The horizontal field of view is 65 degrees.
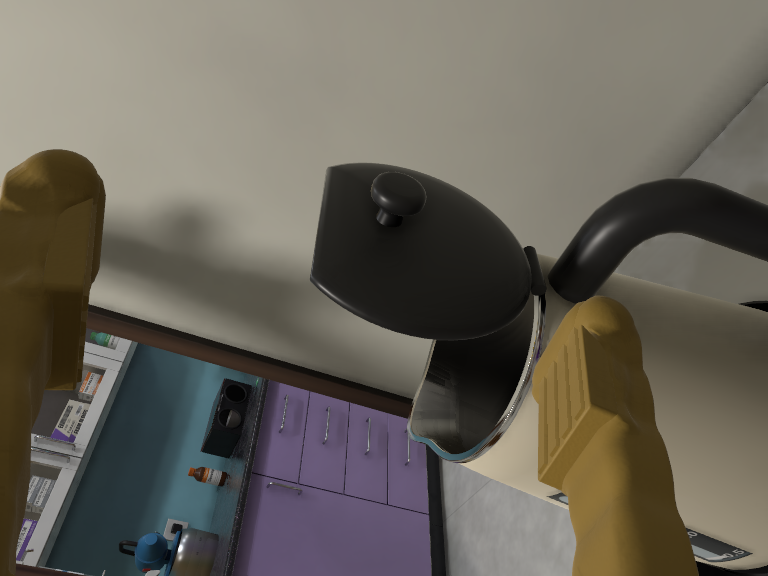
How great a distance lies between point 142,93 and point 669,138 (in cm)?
44.4

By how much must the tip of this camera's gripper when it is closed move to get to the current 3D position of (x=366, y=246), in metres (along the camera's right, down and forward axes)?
(0.002, -0.016, 0.115)

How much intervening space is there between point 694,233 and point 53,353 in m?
0.251

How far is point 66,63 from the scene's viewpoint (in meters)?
0.478

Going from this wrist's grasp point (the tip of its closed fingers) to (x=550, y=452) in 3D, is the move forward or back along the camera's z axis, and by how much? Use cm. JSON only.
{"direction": "back", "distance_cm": 2.1}

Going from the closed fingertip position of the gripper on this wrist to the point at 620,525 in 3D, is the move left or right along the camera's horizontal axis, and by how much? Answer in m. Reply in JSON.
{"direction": "right", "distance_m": 0.044}

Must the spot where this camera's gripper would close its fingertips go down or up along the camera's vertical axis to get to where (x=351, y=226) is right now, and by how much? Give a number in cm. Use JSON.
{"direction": "up", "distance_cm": 2.5}

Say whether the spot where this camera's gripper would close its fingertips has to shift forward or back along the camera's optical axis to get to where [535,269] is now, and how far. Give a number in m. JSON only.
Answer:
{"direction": "forward", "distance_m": 0.147}

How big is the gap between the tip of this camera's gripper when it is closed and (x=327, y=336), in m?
0.561

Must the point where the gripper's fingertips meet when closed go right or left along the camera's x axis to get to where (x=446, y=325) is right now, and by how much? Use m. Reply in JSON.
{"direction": "right", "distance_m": 0.033}

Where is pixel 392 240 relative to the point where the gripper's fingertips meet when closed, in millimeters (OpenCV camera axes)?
(13, -19, 121)

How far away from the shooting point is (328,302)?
65.4cm

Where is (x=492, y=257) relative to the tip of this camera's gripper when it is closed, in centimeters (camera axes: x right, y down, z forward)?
(5.8, -1.2, 13.6)

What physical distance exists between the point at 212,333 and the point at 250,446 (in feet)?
5.434

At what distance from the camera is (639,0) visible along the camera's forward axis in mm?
442

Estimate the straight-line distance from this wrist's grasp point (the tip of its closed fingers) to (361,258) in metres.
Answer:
0.110

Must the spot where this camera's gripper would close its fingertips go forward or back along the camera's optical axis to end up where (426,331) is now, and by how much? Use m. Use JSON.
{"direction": "forward", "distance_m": 0.097}

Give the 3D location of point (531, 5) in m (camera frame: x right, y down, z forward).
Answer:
(0.109, -0.208, 0.445)

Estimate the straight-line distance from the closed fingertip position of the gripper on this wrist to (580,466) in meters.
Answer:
0.062

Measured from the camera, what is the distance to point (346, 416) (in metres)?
2.546
